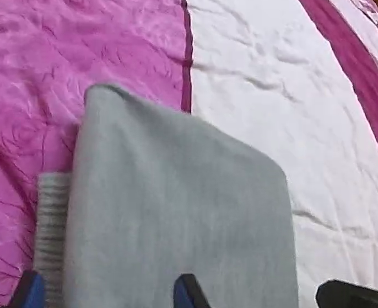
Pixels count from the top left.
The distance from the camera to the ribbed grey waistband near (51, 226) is 15.7 cm.
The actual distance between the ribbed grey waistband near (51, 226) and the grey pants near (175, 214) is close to 6.4 cm.
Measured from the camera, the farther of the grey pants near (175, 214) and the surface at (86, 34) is the surface at (86, 34).
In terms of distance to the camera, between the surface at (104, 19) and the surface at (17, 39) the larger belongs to the surface at (104, 19).
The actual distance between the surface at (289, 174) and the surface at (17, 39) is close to 26.6 cm.
